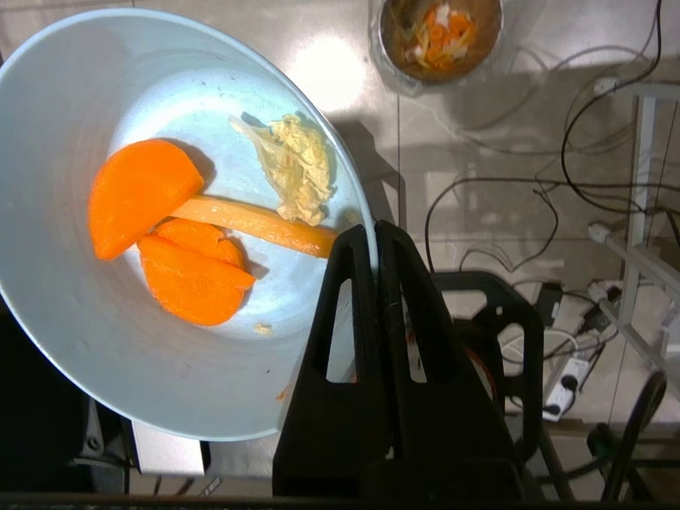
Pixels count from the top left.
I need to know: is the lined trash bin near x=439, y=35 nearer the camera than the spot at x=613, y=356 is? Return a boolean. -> True
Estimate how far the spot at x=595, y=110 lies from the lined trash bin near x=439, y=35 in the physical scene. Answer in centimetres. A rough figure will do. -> That's roughly 40 centimetres.
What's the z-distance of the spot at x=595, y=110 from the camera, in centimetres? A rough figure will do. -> Around 103 centimetres.
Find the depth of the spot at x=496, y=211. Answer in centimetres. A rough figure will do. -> Roughly 115 centimetres from the viewpoint.
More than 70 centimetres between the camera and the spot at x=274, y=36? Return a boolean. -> True
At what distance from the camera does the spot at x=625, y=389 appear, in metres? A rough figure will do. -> That's 1.33 metres.
